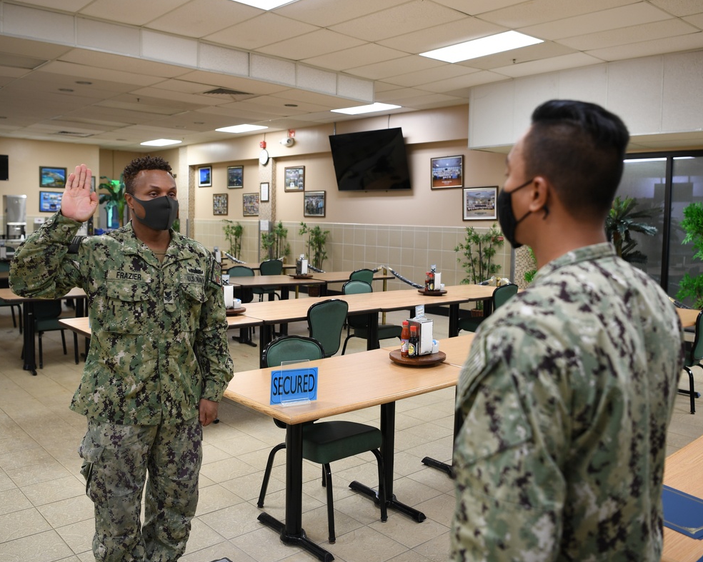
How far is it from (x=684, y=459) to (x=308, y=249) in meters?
10.7

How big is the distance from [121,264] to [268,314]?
10.3ft

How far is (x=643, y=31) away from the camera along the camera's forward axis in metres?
6.06

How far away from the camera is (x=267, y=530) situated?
3.20 m

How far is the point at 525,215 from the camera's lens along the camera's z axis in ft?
3.57

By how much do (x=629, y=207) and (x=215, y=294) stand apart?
6685mm

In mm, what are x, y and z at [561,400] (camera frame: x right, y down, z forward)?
(302, 171, 904)

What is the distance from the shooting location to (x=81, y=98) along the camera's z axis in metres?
9.28

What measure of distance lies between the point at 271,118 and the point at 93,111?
2927 millimetres

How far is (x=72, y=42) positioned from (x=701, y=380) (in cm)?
714

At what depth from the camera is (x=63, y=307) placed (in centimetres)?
1037

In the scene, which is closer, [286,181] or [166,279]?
[166,279]

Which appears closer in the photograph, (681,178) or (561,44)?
(561,44)

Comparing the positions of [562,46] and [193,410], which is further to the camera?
[562,46]

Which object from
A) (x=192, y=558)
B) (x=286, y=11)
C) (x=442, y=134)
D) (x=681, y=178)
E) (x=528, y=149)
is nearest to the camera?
(x=528, y=149)

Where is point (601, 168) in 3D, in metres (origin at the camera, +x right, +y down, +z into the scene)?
(0.41, -0.18, 1.03)

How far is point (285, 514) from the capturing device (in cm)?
323

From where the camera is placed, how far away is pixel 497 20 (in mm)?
5822

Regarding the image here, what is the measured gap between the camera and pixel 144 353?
222cm

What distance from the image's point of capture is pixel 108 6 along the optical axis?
569 centimetres

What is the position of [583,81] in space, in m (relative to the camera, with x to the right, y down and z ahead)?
(2.78, -2.39, 7.55)

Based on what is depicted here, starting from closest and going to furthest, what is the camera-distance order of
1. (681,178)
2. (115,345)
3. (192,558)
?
(115,345) → (192,558) → (681,178)

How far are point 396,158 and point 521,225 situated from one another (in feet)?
32.7
